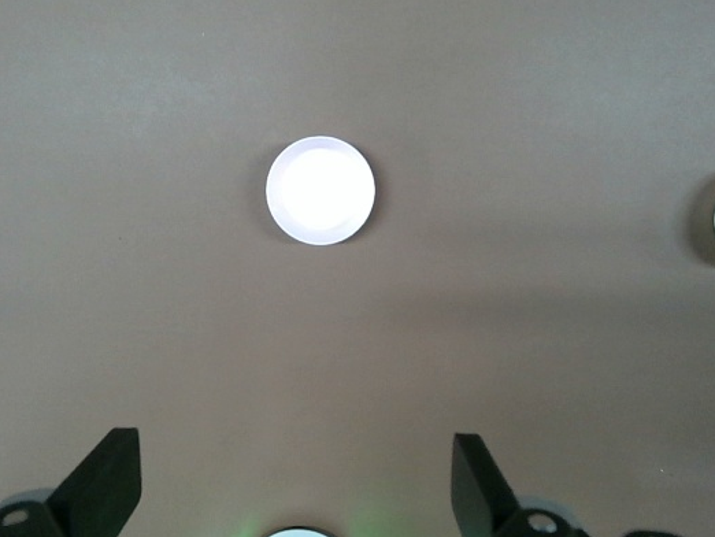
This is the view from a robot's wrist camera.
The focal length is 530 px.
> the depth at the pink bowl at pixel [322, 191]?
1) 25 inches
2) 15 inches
1) 25 inches
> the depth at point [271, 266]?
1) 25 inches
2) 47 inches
1) 25 inches
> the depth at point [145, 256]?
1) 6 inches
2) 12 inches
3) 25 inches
3) 25 inches
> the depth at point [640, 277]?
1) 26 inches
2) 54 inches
1) 26 inches
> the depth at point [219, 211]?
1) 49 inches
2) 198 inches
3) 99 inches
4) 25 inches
4) 25 inches
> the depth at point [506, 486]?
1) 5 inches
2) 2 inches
1) 5 inches
